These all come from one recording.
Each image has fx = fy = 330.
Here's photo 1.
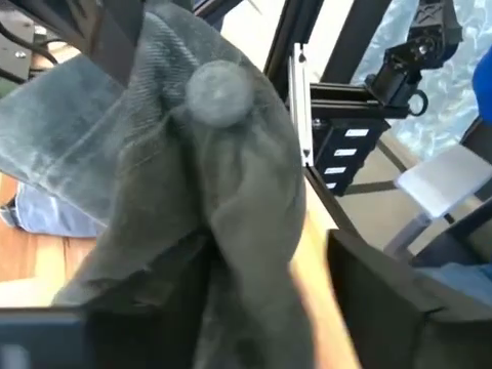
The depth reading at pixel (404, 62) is 21.6 inches.
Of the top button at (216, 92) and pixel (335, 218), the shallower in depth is the top button at (216, 92).
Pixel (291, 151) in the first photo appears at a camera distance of 3.7 inches.
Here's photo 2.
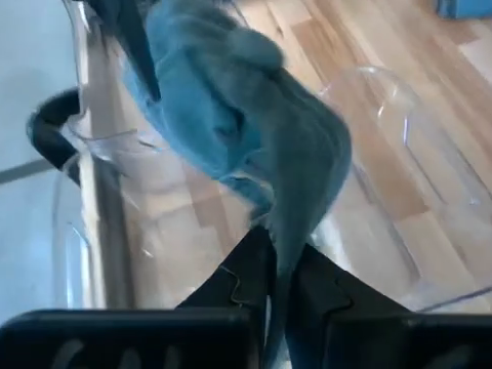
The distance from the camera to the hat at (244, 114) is 4.3 inches.
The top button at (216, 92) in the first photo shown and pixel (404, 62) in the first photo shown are 22.1 inches apart.
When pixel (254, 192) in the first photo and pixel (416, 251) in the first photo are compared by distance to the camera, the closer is pixel (254, 192) in the first photo.
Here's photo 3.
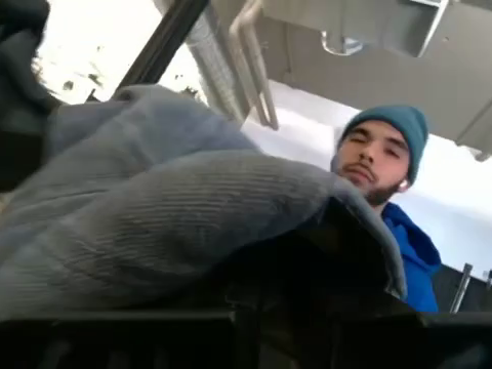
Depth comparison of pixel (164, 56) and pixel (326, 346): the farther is pixel (164, 56).
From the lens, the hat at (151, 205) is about 3.0 inches away.
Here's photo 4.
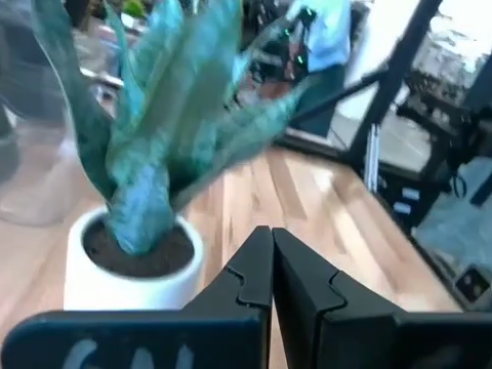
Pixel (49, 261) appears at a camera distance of 11.9 inches.
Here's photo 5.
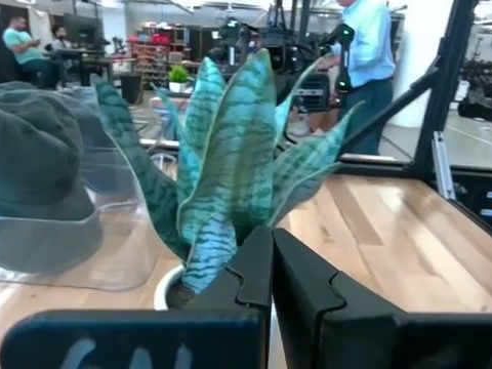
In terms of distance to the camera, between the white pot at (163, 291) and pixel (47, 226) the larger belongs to pixel (47, 226).
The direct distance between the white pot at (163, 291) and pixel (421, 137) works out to 27.6 inches.
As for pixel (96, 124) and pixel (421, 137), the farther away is pixel (421, 137).
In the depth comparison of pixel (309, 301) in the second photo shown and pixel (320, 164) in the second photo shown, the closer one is pixel (309, 301) in the second photo shown.
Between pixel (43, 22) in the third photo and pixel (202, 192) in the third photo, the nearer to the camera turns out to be pixel (202, 192) in the third photo.
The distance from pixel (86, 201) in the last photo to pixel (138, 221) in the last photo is 3.5 inches.
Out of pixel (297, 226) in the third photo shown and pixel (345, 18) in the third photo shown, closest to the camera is pixel (297, 226) in the third photo shown.
